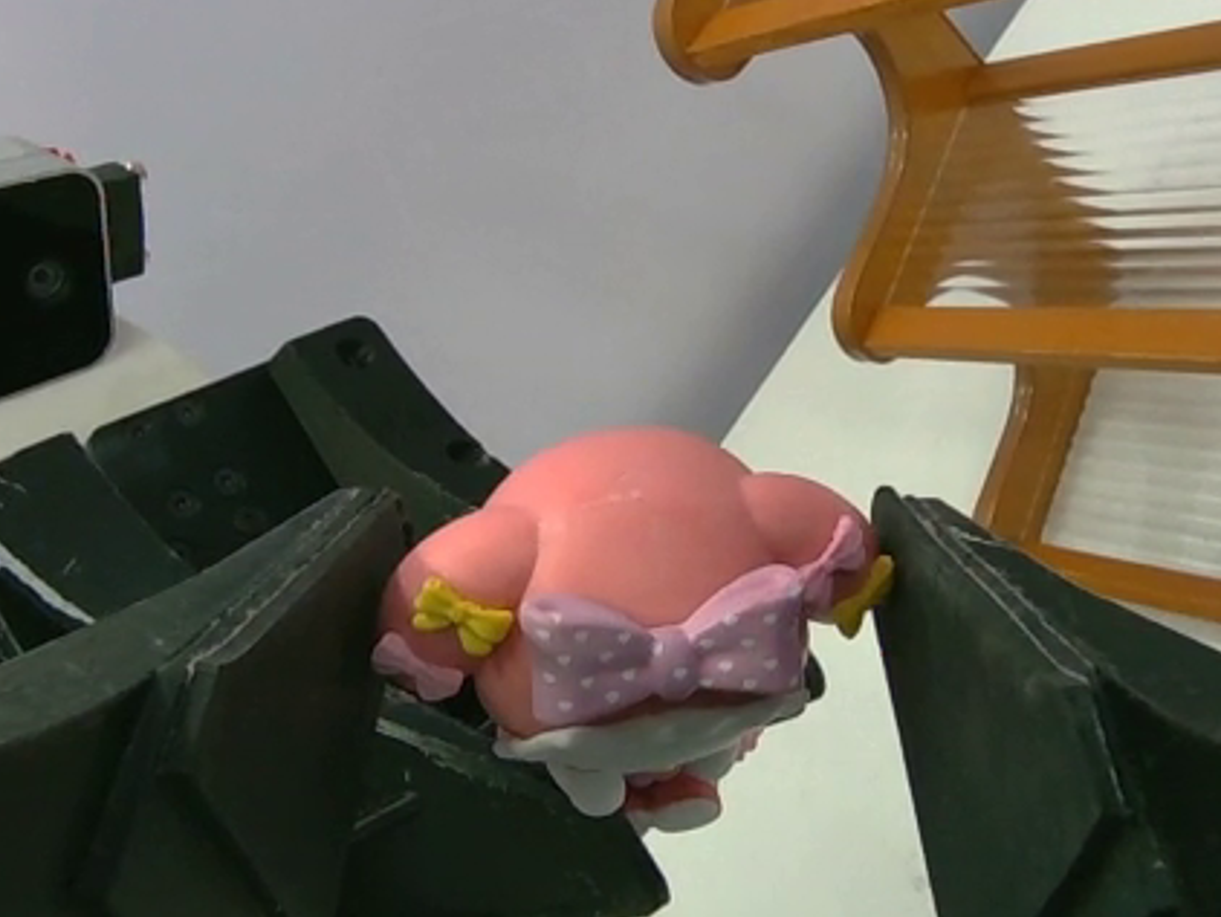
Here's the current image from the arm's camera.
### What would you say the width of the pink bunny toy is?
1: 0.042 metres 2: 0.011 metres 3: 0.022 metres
1

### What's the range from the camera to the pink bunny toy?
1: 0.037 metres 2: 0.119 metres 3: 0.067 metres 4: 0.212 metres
2

